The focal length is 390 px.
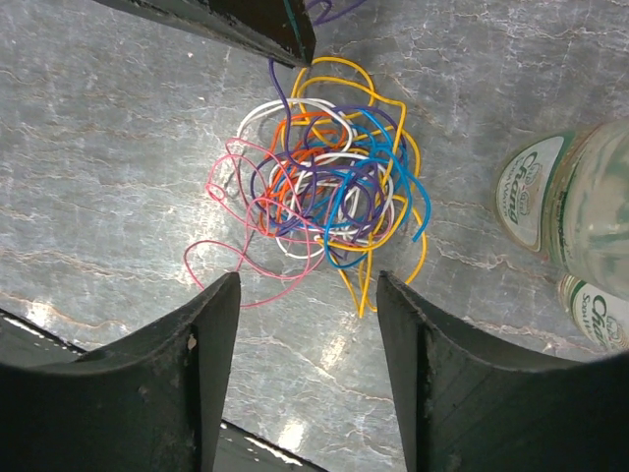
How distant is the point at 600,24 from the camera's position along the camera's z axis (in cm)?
20.4

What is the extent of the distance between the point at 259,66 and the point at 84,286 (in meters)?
0.192

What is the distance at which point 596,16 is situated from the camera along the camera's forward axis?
0.666 feet

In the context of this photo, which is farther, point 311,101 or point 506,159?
point 311,101

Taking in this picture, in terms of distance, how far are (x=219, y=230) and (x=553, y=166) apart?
185 millimetres

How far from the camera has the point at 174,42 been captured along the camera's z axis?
0.755 feet

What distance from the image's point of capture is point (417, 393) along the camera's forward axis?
9.5cm

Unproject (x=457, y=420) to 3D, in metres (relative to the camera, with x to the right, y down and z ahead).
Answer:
(0.026, 0.034, 0.070)

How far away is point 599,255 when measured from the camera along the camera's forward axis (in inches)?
4.90

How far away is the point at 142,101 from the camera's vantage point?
239mm

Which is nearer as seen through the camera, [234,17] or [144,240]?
[234,17]

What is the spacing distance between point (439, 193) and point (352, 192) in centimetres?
5.3

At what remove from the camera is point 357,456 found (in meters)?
0.267

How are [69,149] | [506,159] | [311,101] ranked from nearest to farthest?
[506,159]
[311,101]
[69,149]

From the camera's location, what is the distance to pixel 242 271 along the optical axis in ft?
0.826

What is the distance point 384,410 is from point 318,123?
192 millimetres

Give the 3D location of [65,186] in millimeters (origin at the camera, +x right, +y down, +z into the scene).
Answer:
(-166, -34, 255)
